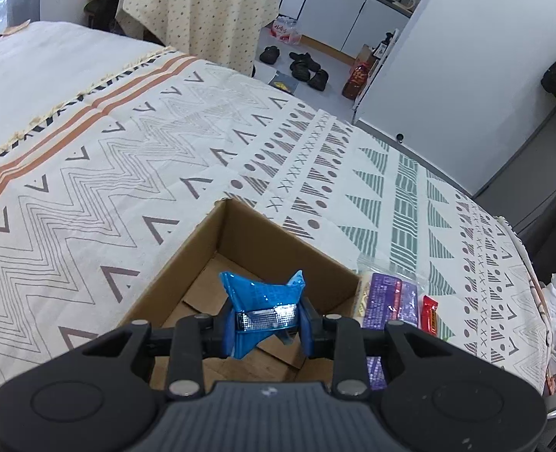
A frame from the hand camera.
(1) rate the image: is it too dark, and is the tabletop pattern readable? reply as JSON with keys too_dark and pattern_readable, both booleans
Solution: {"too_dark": false, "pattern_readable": true}
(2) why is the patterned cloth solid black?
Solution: it isn't, it's mostly white with zigzags and triangles
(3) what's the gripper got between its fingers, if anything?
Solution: It looks to be holding a shiny blue packet over the open cardboard box.
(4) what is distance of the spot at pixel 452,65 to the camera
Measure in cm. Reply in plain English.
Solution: Relative to the camera, the spot at pixel 452,65 sits at a depth of 106.4 centimeters.
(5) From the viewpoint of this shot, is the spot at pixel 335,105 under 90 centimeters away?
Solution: no
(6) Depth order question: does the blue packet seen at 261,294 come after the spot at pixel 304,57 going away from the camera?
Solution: no
